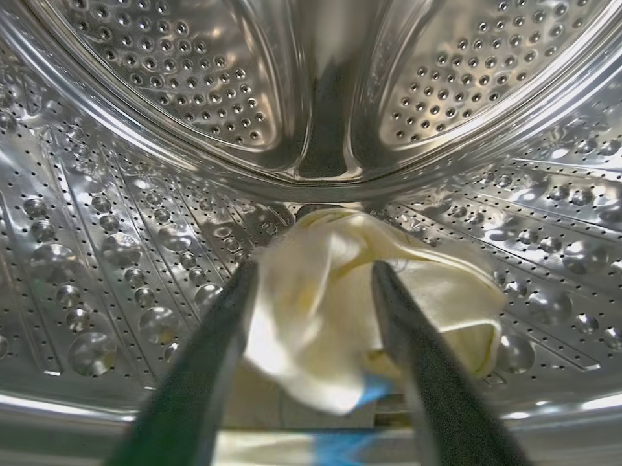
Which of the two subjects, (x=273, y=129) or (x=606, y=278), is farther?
(x=273, y=129)

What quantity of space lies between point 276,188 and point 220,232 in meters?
0.068

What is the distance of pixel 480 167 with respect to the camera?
255 mm

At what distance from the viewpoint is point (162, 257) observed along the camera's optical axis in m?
0.219

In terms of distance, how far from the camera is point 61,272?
6.92 inches

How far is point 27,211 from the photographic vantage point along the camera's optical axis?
177 millimetres

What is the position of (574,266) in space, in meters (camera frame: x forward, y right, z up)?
(0.189, 0.163, -0.021)

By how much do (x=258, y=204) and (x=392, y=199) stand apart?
0.389 ft

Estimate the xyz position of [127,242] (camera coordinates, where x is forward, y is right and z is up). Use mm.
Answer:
(212, -122, -6)

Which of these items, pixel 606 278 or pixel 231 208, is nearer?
pixel 606 278

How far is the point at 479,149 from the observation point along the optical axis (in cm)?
26.0

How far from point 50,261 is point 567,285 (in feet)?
0.990

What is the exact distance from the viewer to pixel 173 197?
9.86 inches

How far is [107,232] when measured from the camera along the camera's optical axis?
0.207 metres

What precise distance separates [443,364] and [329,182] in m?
0.242

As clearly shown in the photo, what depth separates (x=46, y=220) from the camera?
18.3 cm

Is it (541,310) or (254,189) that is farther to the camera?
(254,189)

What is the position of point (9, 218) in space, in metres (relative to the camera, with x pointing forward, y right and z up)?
(0.168, -0.164, 0.008)

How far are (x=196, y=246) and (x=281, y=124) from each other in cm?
12.2

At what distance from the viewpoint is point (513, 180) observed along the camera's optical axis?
236 millimetres

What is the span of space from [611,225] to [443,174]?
0.120 metres
